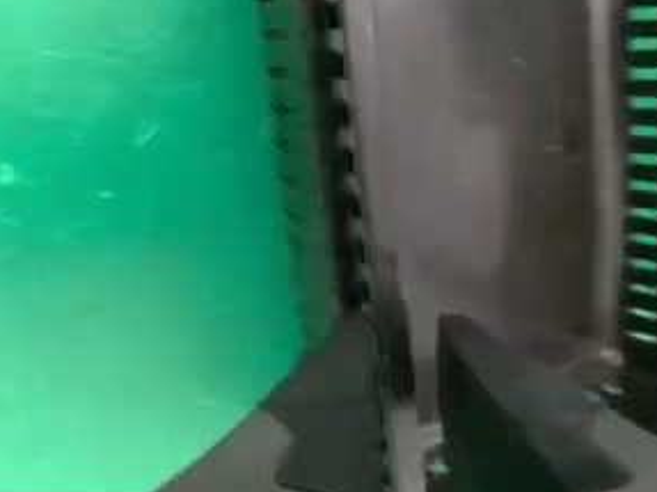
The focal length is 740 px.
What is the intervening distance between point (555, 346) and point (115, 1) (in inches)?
5.10

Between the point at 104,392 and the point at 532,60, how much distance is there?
11.6 cm

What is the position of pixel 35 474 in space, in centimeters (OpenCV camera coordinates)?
(-5.9, 4.6, 15.1)

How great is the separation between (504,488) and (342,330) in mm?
33

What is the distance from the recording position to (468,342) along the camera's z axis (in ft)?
0.305

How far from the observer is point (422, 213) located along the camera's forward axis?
0.533 feet

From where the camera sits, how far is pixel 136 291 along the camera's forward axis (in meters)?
0.151

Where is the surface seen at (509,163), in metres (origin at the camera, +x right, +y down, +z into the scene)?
(0.041, -0.019, 0.167)

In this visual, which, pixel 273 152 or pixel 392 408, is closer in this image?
pixel 392 408

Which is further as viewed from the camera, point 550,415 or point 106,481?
point 106,481

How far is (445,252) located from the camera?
167 mm

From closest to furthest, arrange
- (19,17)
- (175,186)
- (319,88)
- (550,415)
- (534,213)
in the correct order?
(550,415) → (319,88) → (19,17) → (175,186) → (534,213)

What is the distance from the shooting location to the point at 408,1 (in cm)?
14.9

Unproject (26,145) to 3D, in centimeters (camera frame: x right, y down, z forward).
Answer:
(-5.5, -1.8, 13.5)

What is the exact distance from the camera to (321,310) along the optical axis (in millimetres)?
134

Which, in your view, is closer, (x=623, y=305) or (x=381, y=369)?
(x=381, y=369)

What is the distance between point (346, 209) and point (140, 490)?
0.094 metres

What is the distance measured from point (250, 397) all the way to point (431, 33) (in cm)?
8.9

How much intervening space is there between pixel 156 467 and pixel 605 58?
0.138m

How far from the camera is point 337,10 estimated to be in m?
0.095

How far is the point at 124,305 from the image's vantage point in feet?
0.496

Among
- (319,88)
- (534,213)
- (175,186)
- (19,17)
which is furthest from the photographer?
(534,213)

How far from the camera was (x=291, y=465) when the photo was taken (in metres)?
0.064
